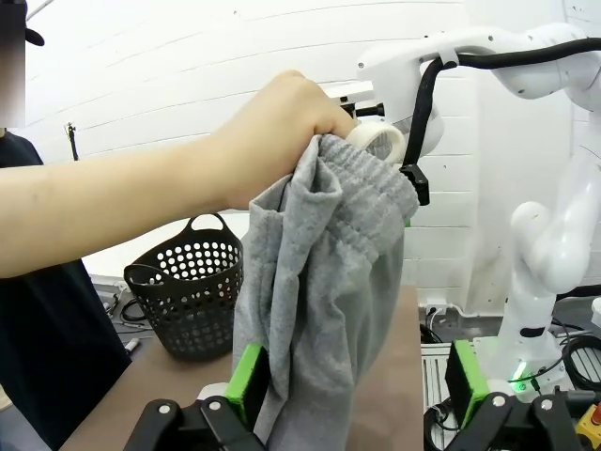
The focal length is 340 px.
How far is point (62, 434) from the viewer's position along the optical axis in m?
0.45

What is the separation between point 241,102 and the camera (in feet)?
5.65

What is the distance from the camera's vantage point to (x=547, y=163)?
1403mm

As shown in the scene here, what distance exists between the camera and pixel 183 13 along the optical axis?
156.9 centimetres

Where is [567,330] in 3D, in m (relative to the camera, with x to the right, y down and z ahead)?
(0.731, 0.274, 0.689)

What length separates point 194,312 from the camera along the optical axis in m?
0.58

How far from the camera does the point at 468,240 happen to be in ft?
5.51

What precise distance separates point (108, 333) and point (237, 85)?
1449 mm

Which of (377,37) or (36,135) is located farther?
(36,135)

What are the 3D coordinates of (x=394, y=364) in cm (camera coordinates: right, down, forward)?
(18.1, 25.4, 59.2)

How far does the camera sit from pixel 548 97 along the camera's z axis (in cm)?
127.4

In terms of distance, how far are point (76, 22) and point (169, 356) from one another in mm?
2352

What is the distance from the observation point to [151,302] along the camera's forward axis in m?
0.56

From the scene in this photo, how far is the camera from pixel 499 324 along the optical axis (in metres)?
1.74

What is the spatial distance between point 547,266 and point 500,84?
50.36 inches

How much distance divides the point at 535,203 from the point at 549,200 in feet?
4.08

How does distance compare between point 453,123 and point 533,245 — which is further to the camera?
point 453,123

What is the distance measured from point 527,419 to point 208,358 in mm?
658

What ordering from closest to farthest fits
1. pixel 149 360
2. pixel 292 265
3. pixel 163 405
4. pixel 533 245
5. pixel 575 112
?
1. pixel 163 405
2. pixel 292 265
3. pixel 533 245
4. pixel 149 360
5. pixel 575 112

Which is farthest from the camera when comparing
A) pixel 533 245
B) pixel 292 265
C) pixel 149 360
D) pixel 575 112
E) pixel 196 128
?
pixel 196 128

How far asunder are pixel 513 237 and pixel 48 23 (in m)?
2.99

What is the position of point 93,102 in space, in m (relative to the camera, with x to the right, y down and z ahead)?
(-1.387, -0.854, 1.885)

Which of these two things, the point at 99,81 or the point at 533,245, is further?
the point at 99,81
